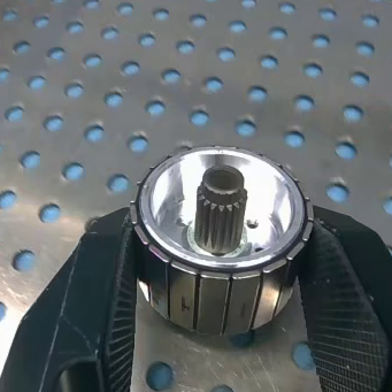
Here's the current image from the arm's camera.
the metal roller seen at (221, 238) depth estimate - 9.1 cm
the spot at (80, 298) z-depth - 6.8 cm
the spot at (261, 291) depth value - 8.8 cm
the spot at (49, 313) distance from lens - 6.6 cm
